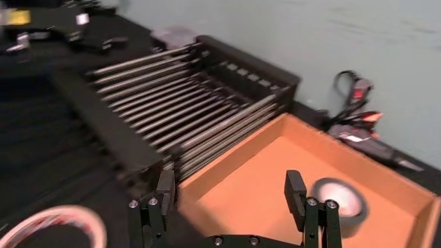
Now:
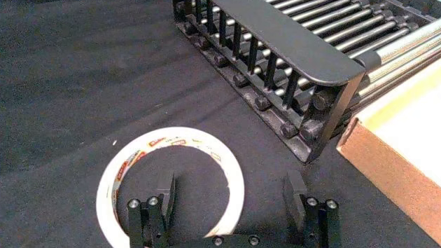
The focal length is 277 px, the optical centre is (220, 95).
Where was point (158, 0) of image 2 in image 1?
[60, 99]
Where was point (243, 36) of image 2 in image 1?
hidden
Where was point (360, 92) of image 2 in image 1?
[181, 168]
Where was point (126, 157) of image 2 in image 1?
[11, 239]
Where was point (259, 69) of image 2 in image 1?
hidden
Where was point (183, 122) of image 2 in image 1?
[66, 203]
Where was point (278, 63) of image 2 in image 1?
hidden
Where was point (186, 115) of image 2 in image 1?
[69, 197]
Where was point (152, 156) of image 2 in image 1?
[34, 236]
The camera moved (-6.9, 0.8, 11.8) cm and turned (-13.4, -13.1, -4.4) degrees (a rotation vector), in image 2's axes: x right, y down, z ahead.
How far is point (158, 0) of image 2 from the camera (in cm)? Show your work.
Match in image 1: (60, 99)
Lens distortion: small
With the camera's turn undone = (60, 99) rotated by (13.4, 13.1, 4.4) degrees = (135, 27)
Shift in y = 27 - 0 = 27 px
Pixels from centre = 27 - 95 = -68 px
Depth = (focal length * move down - pixels from centre * move ahead) / shift = (277 * 0.8 - (-68) * 11.8) / 27 = (221.6 - (-802.4)) / 27 = 1024 / 27 = 37.9 cm
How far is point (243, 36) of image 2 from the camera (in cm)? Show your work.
Match in image 1: hidden, so can't triangulate
Estimated depth: about 29.1 cm
